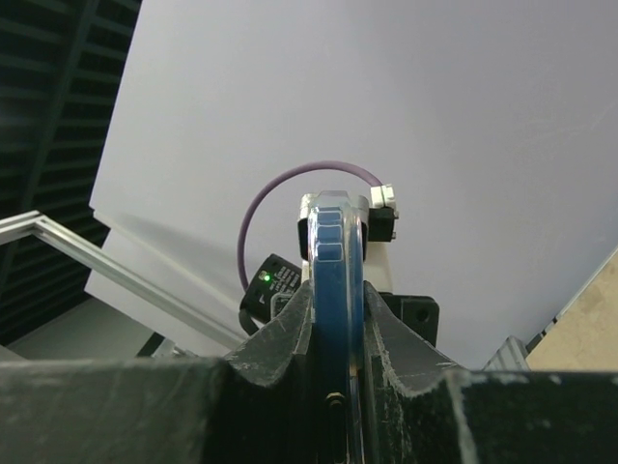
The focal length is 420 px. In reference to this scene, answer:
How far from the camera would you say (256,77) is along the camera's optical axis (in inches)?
30.17

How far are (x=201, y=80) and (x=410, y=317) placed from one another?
0.705 meters

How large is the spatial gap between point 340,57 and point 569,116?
14.95 inches

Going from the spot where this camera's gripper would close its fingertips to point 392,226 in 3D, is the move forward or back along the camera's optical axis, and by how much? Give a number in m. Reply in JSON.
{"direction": "forward", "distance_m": 0.104}

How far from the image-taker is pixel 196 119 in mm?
837

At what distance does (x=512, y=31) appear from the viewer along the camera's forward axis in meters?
0.612

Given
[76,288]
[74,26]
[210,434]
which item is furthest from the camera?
[76,288]

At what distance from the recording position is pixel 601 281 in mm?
603

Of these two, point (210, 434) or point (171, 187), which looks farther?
point (171, 187)

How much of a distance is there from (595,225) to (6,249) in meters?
3.037

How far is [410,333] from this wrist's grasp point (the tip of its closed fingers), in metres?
0.055

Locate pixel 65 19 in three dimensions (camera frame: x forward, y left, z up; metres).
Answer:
(2.373, 1.313, 1.146)

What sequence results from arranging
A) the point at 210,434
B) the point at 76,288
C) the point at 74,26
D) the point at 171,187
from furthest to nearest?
the point at 76,288
the point at 74,26
the point at 171,187
the point at 210,434

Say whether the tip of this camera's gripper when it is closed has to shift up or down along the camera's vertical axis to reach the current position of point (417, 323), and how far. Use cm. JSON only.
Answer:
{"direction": "down", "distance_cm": 2.6}

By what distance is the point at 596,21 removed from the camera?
0.577 meters

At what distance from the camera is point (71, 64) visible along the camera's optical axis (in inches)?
95.98

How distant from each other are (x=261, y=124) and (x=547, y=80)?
1.601 feet

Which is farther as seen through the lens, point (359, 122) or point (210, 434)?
point (359, 122)

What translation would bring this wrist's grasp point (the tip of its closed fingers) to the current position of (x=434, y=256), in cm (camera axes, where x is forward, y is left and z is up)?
(61.1, -22.1, -1.7)

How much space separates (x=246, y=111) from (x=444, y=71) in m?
0.361

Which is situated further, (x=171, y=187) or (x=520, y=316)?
(x=171, y=187)

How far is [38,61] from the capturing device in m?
2.329

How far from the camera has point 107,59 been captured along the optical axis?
2674 millimetres

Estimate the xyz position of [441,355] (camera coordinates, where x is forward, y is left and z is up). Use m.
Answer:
(0.081, -0.026, -0.025)

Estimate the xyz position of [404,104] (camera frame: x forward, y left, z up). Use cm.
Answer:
(69.5, -16.0, 21.3)

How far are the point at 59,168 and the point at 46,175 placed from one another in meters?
0.080

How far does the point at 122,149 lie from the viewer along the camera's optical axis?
3.030 feet
